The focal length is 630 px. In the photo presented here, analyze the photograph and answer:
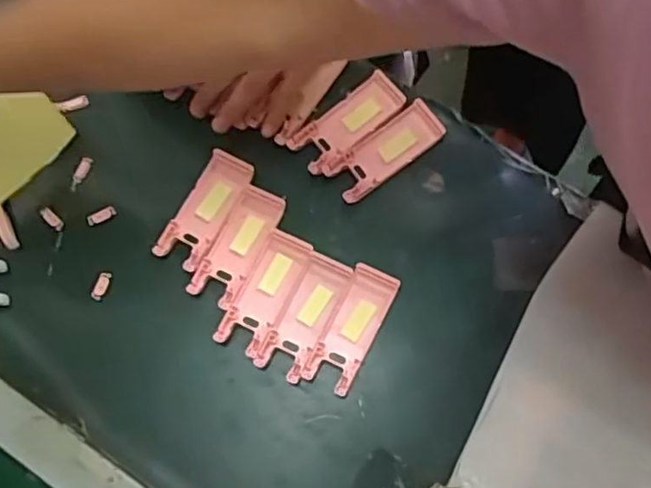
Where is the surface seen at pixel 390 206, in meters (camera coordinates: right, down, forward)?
(0.057, -0.028, 0.550)

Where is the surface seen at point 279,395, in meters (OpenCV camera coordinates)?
(-0.036, 0.124, 0.494)

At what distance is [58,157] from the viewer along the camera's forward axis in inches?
22.40

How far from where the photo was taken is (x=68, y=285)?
1.765ft

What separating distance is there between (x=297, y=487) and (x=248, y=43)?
1.037 ft

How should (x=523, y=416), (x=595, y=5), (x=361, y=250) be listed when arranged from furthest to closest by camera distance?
(x=361, y=250) > (x=523, y=416) > (x=595, y=5)

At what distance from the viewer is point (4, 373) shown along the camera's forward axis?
1.662 ft

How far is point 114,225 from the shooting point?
1.827 ft

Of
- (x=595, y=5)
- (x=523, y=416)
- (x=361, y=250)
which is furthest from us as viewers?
(x=361, y=250)

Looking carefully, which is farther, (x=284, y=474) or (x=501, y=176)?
(x=501, y=176)

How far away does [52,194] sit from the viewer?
1.856 feet

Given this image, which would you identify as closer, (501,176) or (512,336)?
(512,336)

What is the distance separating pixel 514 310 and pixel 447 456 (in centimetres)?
13.5

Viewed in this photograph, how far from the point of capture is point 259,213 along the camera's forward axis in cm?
54.8

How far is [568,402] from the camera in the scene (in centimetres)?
48.2

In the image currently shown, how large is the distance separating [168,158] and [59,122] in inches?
3.75

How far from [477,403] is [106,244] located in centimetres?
33.8

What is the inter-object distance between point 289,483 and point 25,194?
0.330 metres

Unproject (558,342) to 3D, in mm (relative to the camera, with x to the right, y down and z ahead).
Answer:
(193, 84, 503)

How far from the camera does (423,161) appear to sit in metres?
0.560

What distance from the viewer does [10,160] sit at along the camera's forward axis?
1.802ft

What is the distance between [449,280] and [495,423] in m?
0.129

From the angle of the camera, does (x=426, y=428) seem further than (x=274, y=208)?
No
